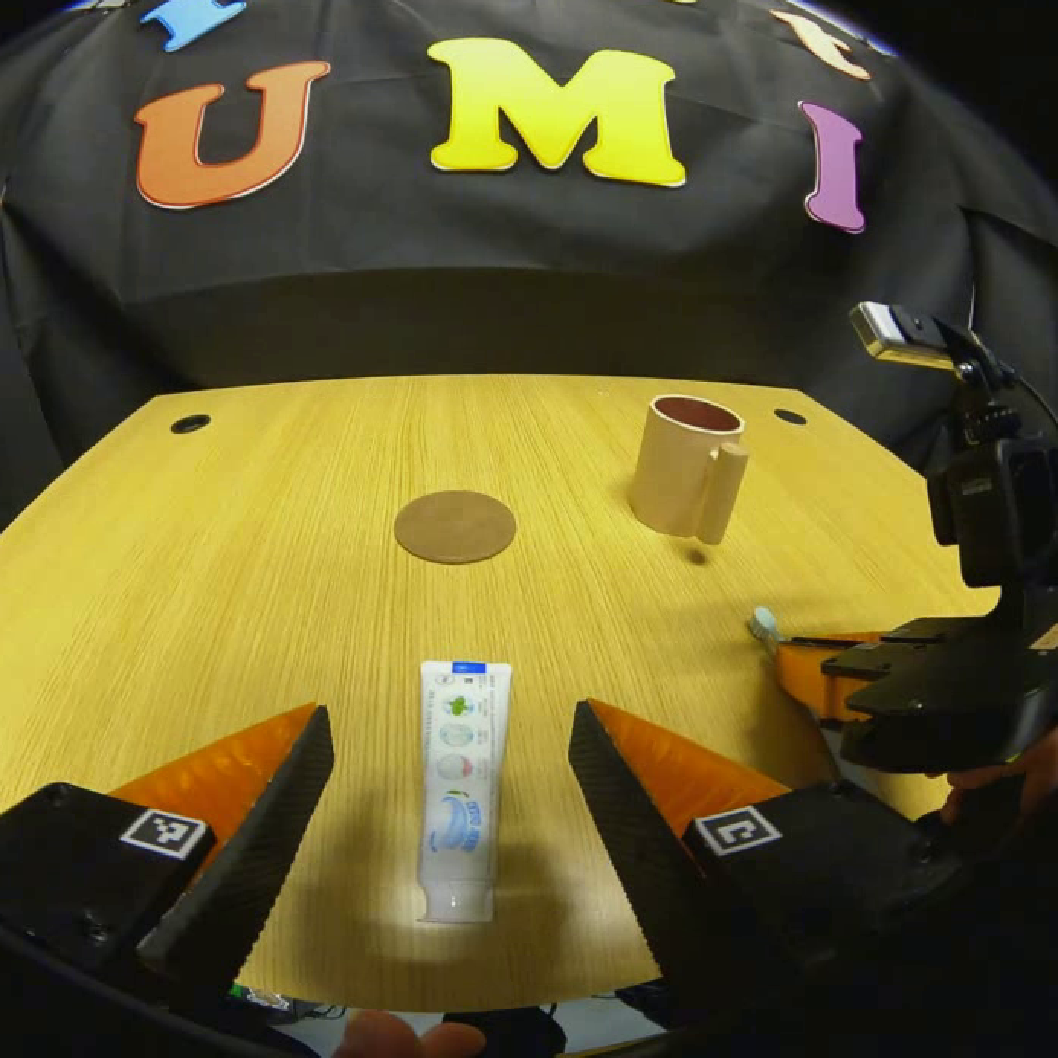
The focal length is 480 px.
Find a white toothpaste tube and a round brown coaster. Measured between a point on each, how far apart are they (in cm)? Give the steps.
White toothpaste tube: at (466, 686), depth ≈ 21.2 cm
Round brown coaster: at (452, 525), depth ≈ 33.8 cm
Gap across the image ≈ 8.2 cm
Depth gap = 33.8 − 21.2 = 12.6 cm
Total distance = √(gap across the image² + depth gap²) = √(8.2² + 12.6²) = 15.0 cm
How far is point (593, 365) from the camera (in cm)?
62.1
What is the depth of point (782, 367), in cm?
62.4
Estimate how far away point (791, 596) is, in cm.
27.1
